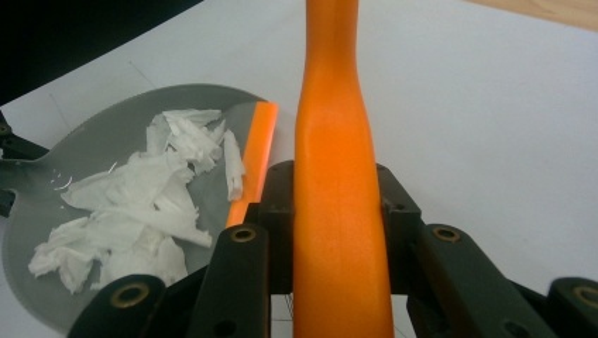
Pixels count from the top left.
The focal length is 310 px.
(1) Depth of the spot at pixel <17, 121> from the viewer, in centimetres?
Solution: 33.1 cm
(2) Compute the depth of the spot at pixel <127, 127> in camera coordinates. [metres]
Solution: 0.241 m
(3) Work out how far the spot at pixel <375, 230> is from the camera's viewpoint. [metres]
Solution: 0.076 m
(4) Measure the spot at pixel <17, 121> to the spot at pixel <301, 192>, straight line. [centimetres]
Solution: 39.8 cm
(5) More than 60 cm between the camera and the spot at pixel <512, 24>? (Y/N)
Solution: N
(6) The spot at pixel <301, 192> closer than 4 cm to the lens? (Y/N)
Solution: N
